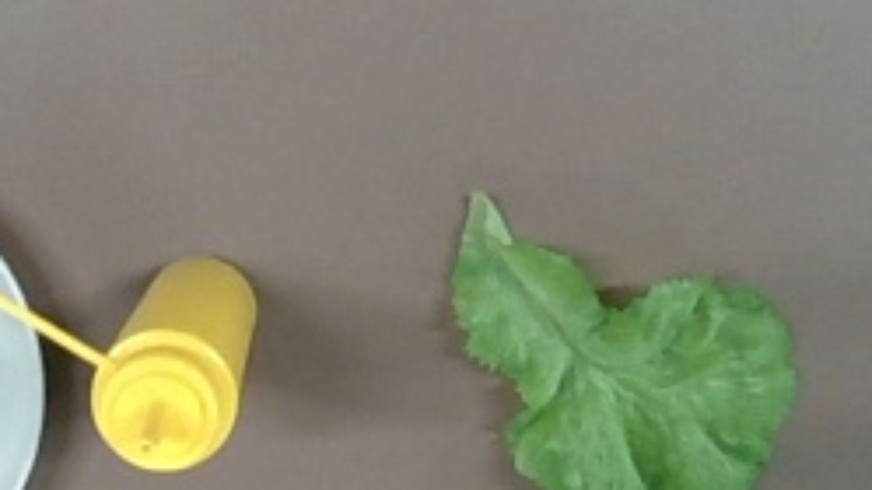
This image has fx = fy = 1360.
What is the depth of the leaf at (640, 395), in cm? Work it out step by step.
True size ≈ 13.9 cm
Edges: (465, 333), (771, 442)
Size in pixels = √((771 - 465)² + (442 - 333)²) = 325 px
Depth = focal length × true size / size in pixels = 1360 × 13.9 / 325 = 58.2 cm
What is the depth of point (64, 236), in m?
0.572
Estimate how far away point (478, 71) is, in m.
0.560
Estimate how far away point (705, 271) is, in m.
0.571
